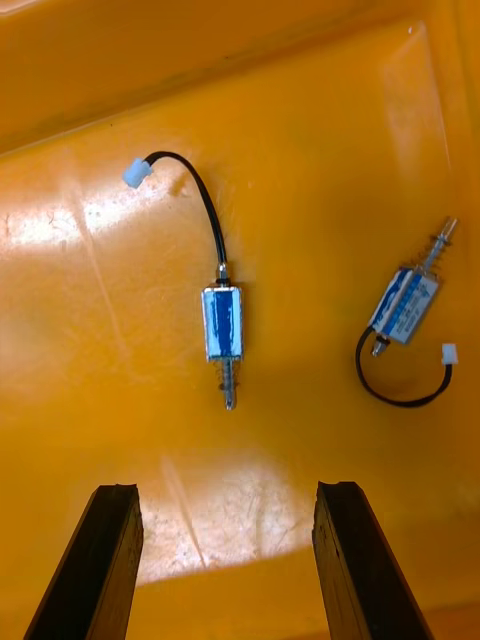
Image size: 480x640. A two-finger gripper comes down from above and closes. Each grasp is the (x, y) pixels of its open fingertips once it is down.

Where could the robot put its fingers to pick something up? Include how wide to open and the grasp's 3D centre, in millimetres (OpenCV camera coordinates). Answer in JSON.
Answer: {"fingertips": [[365, 270], [442, 312]], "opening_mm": 38, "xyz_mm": [72, -8, 162]}

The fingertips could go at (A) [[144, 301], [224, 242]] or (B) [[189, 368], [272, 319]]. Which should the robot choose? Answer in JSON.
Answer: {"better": "B", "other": "misses"}

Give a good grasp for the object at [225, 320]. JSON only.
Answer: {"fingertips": [[182, 339], [270, 332]]}

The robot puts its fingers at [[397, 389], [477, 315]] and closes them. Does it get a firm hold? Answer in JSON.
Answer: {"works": true}

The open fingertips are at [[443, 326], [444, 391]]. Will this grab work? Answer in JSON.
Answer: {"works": false, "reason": "slips"}

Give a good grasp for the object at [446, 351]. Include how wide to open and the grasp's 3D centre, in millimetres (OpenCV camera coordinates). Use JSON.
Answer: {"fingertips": [[409, 365], [478, 353]], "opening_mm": 30, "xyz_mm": [92, 21, 169]}

